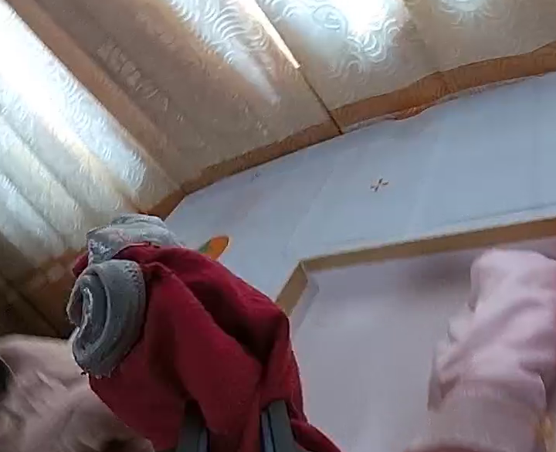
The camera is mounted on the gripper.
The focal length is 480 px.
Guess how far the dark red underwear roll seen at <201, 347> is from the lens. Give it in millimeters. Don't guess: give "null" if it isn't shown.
Around 98 mm.

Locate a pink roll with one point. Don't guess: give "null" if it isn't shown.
<500, 368>

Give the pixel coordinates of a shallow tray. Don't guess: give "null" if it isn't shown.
<376, 254>

